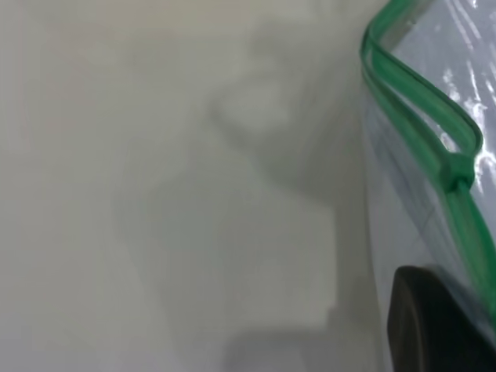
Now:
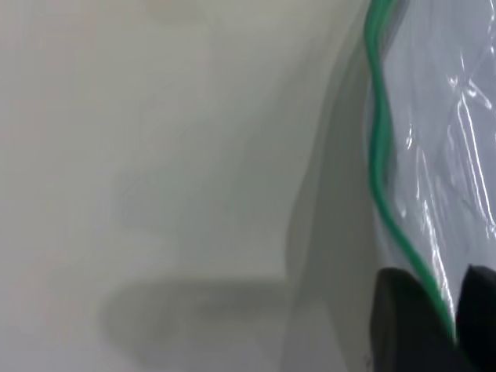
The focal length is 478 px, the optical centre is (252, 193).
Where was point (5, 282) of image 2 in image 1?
out of view
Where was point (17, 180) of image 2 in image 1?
out of view
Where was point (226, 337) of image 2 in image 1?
out of view
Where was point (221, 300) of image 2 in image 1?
out of view
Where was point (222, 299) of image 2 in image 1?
out of view
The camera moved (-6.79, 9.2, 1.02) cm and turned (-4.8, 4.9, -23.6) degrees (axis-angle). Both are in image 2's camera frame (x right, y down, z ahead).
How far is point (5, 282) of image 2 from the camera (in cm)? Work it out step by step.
Match in image 1: out of view, so can't triangulate
Depth by eye ≈ 20.5 cm
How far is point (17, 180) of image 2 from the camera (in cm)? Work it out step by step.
Match in image 1: out of view, so can't triangulate
Depth by eye ≈ 21.5 cm
